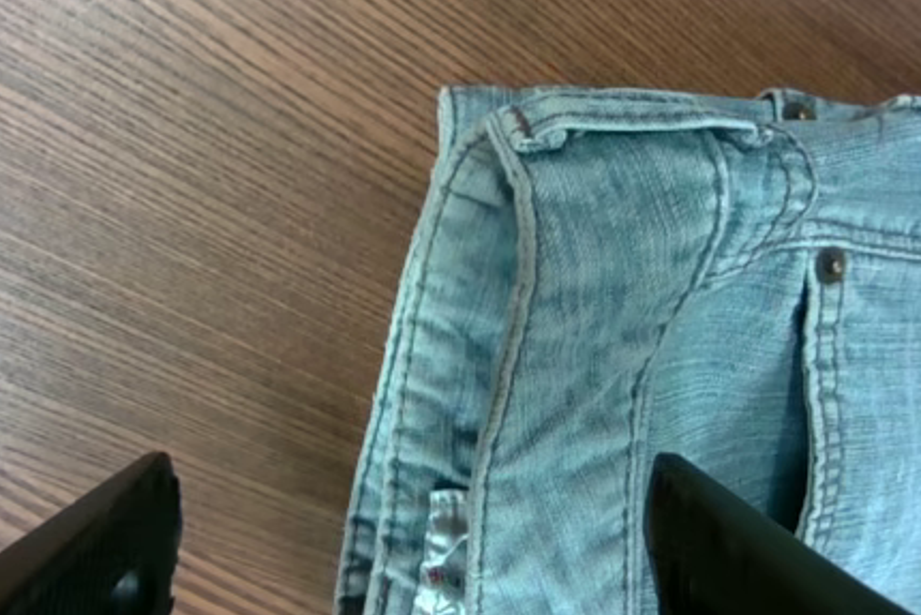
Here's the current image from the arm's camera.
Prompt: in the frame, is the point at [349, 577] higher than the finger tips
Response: no

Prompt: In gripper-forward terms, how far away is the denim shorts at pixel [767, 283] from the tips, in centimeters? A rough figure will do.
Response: ~10 cm

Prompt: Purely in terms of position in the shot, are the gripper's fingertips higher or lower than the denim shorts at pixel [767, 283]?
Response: lower

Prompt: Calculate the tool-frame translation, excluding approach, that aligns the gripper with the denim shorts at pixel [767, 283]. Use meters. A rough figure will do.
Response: right 0.10 m; down 0.02 m

